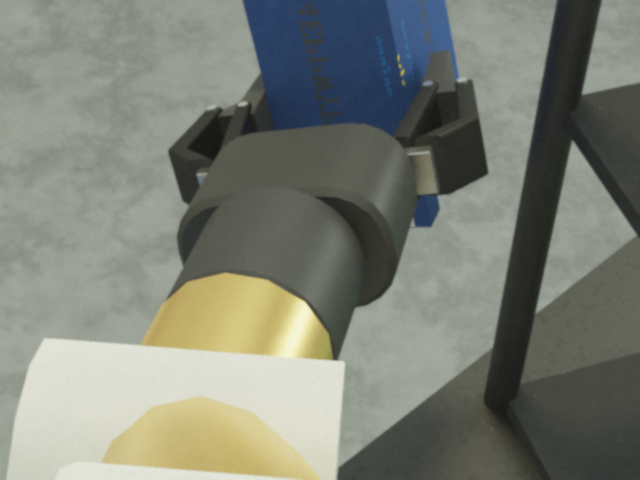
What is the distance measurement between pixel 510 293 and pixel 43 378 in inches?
15.96

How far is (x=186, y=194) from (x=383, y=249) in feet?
0.411

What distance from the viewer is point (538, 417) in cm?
83.8

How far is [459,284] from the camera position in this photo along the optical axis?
1.824 meters

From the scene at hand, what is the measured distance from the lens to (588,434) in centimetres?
83.1

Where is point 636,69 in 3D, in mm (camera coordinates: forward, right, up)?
(2126, 463, 250)

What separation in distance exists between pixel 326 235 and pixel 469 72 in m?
1.622

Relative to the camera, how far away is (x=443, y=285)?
5.979 feet

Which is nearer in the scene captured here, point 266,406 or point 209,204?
point 266,406

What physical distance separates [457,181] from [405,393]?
1.126 meters

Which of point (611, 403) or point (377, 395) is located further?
point (377, 395)

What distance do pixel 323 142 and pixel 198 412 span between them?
0.198m

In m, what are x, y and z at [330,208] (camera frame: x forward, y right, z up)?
(0.534, 0.004, 0.012)

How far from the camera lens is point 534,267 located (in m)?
0.761

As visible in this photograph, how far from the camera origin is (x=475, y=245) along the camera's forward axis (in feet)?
6.141

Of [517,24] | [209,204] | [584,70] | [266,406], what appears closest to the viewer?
[266,406]

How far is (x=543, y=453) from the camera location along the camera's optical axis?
82.1 centimetres

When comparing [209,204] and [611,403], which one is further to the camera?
[611,403]

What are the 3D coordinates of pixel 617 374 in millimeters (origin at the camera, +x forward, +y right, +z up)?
(862, 176, -80)

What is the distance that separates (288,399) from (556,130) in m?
0.316

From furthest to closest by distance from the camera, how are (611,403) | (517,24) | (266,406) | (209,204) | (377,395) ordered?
(517,24), (377,395), (611,403), (209,204), (266,406)

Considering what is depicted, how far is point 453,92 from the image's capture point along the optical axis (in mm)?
625

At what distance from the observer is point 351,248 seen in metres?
0.532
